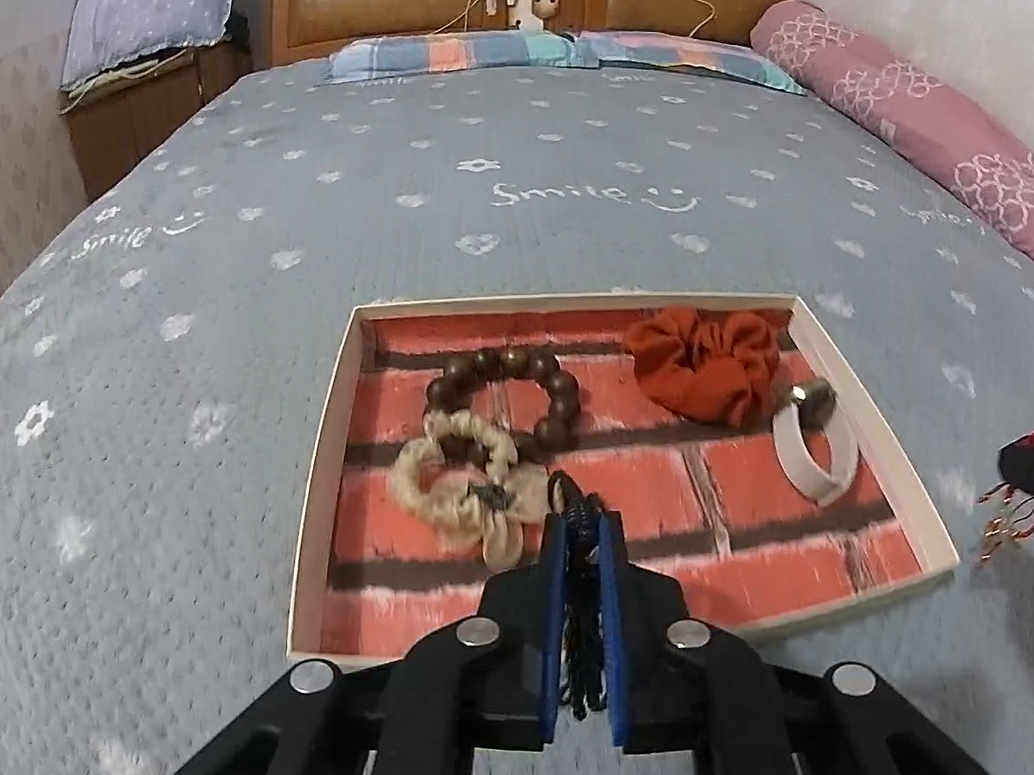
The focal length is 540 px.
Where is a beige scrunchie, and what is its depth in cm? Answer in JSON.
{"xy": [463, 521], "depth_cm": 24.4}
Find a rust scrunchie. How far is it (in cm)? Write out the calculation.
Pixel: (703, 368)
Edge pixels: (634, 363), (775, 371)
Apparent span = √((775 − 634)² + (371 − 363)²) = 141 px
Physical span ≈ 8.9 cm
Depth = focal length × physical span ÷ apparent span = 540 × 8.9 ÷ 141 = 34.1 cm
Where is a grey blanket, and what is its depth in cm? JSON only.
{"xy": [131, 322], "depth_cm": 36.0}
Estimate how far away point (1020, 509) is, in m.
0.289
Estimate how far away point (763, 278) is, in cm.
47.2
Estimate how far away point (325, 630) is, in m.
0.214
